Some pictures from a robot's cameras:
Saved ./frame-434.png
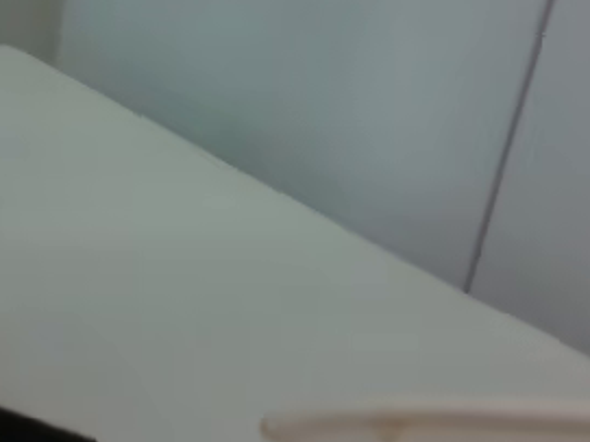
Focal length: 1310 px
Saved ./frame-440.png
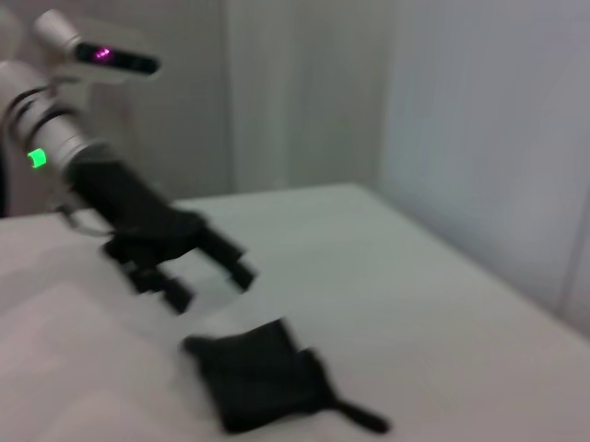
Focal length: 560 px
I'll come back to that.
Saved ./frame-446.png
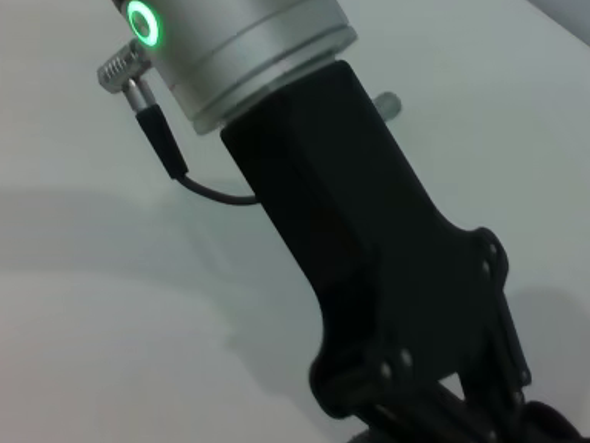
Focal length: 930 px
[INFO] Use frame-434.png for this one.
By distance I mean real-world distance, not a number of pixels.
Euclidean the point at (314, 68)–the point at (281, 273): 18.2 cm.
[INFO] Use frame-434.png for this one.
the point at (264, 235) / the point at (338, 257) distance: 3.5 cm.
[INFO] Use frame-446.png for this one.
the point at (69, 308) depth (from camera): 42.0 cm.
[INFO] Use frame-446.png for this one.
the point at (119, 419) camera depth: 37.4 cm.
